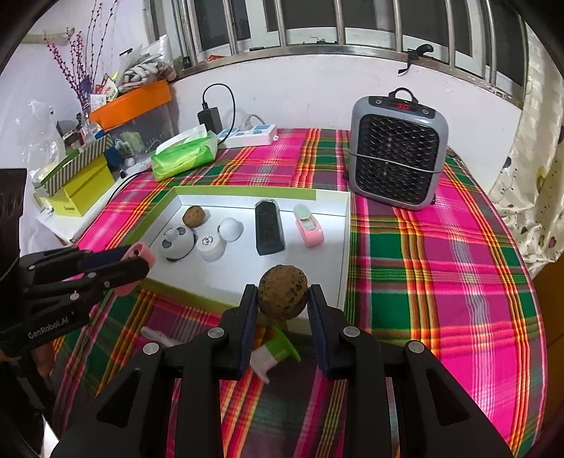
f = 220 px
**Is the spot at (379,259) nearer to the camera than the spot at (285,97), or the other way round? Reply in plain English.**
Out of the spot at (285,97) and the spot at (379,259), closest to the camera is the spot at (379,259).

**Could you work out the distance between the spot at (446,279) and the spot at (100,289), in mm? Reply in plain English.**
The estimated distance from the spot at (100,289) to the spot at (446,279) is 298 mm.

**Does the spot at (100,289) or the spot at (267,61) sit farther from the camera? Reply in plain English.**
Checking the spot at (100,289) against the spot at (267,61), the farther from the camera turns out to be the spot at (267,61).

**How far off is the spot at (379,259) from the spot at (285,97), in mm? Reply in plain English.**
distance from the spot at (285,97) to the spot at (379,259) is roughly 474 mm

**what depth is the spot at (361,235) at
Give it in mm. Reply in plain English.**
The spot at (361,235) has a depth from the camera of 227 mm.

